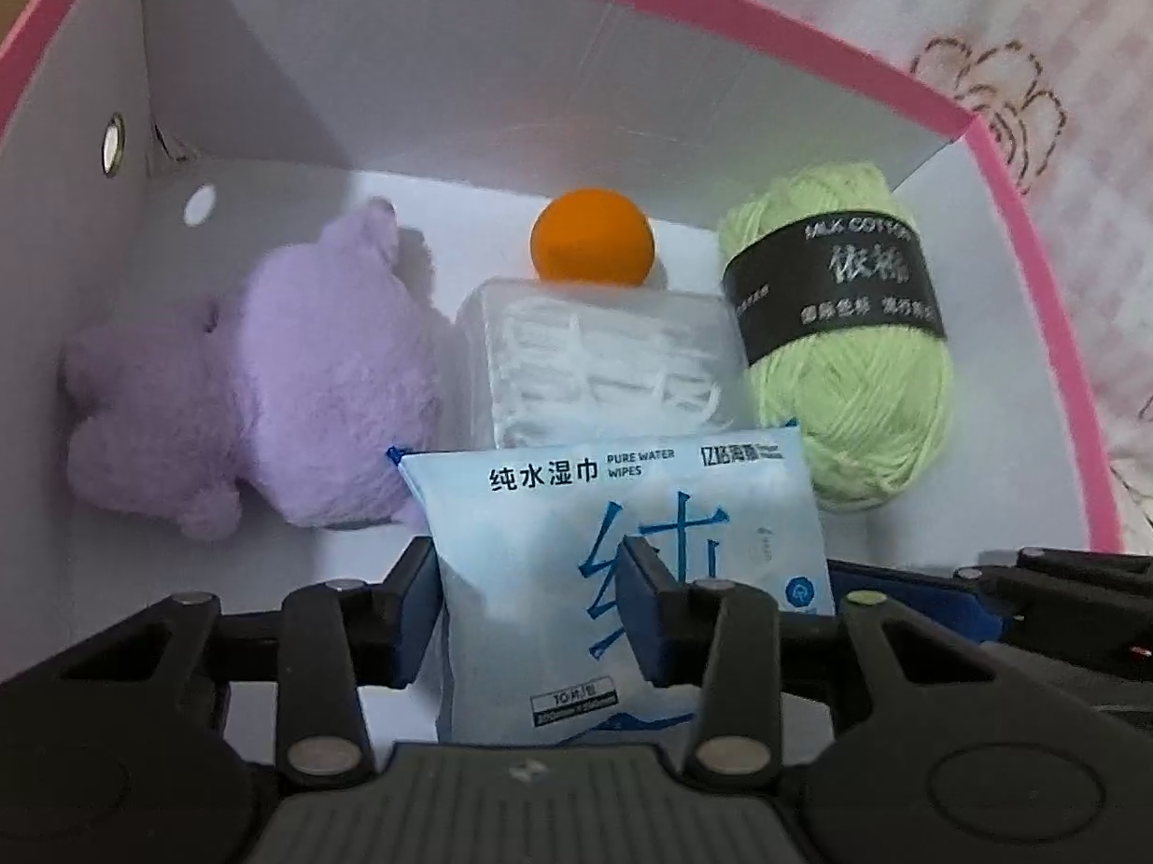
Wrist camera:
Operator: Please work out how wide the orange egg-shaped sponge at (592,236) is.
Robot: 4.0 centimetres
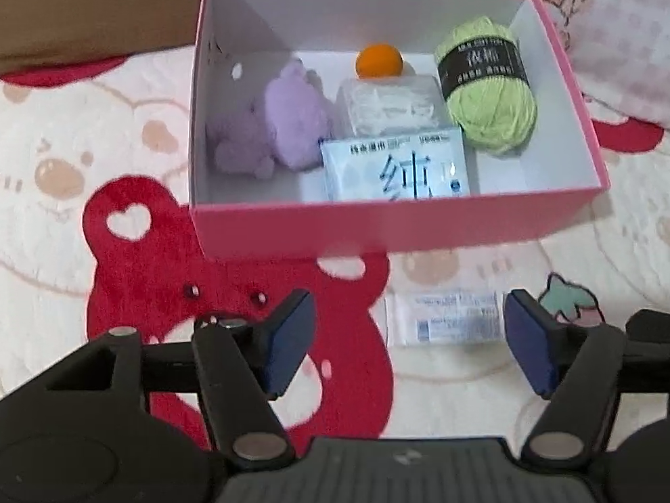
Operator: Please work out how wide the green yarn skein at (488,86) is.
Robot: 7.3 centimetres
